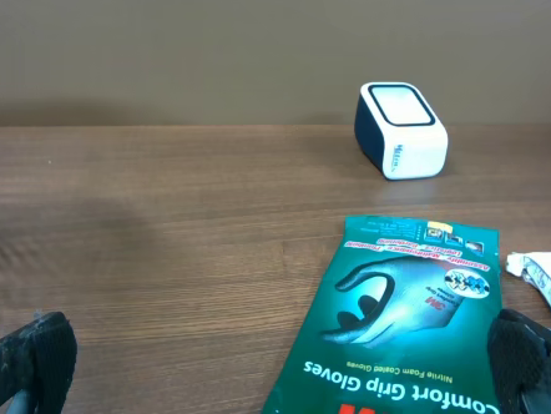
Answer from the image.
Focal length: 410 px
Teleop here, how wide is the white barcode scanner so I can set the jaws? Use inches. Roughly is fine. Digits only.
5
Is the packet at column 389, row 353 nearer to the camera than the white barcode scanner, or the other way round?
packet
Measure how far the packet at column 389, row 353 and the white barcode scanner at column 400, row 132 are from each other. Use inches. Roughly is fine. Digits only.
11
